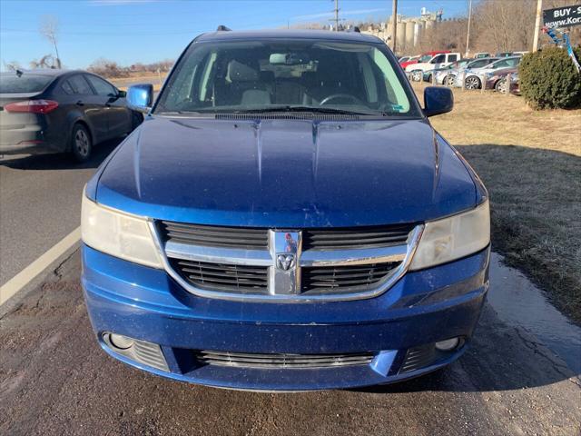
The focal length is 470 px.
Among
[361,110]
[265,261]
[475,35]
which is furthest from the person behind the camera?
[475,35]

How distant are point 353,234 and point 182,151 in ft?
3.33

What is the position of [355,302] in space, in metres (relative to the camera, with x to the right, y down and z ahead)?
(0.26, 0.34, 1.89)

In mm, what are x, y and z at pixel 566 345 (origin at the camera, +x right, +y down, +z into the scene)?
(1679, 775, 2854)

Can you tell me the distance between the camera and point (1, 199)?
588 cm

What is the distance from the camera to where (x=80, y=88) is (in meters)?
8.11

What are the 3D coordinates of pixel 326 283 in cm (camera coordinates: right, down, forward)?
(15, 27, 192)

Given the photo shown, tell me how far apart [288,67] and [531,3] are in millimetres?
60552

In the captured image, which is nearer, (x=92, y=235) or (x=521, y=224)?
(x=92, y=235)

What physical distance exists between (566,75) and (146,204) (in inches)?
530

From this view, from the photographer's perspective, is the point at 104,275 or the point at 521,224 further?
the point at 521,224

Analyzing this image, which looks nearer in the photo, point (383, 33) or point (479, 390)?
point (479, 390)

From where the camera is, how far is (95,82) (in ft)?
29.0

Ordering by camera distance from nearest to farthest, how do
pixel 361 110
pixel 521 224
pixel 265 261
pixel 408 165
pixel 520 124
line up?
1. pixel 265 261
2. pixel 408 165
3. pixel 361 110
4. pixel 521 224
5. pixel 520 124

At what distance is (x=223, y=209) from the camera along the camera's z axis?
187 centimetres

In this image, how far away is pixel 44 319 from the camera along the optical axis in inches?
122

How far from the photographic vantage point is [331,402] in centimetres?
236

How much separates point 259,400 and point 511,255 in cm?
271

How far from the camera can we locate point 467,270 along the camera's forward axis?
6.64ft

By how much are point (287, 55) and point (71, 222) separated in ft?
9.94

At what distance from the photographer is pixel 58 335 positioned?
9.52 ft

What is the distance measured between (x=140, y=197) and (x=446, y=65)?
115 ft

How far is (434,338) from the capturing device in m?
1.99
